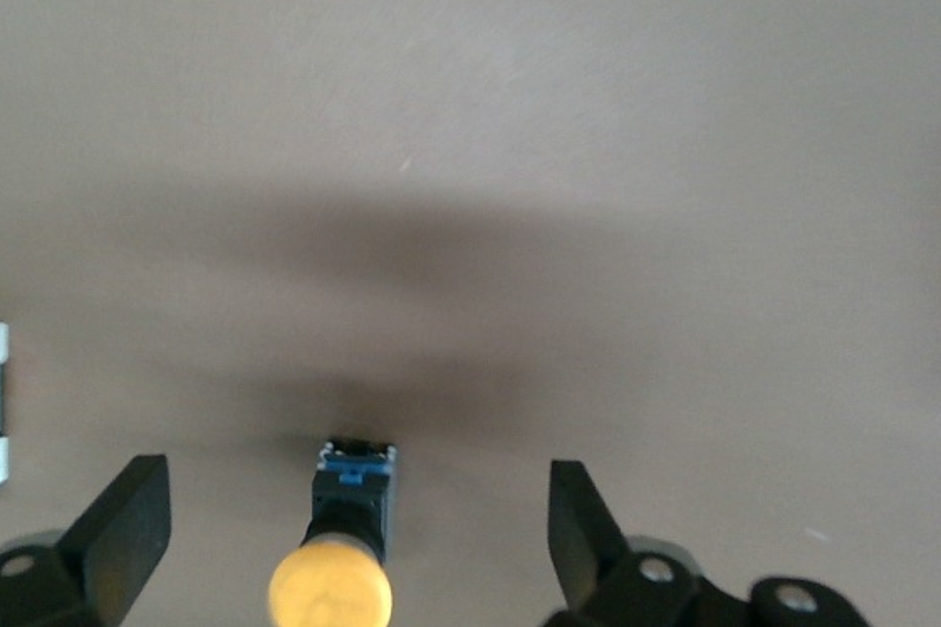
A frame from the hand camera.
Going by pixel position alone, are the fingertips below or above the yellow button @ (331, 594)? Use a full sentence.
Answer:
In the photo, the fingertips are above the yellow button @ (331, 594).
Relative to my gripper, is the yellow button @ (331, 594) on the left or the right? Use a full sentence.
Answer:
The yellow button @ (331, 594) lies to the gripper's left.
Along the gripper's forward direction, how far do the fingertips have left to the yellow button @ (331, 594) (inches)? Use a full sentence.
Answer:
The yellow button @ (331, 594) lies ahead of the gripper tips, along the gripper axis, by 1.0 in.
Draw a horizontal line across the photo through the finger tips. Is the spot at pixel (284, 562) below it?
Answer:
Yes.
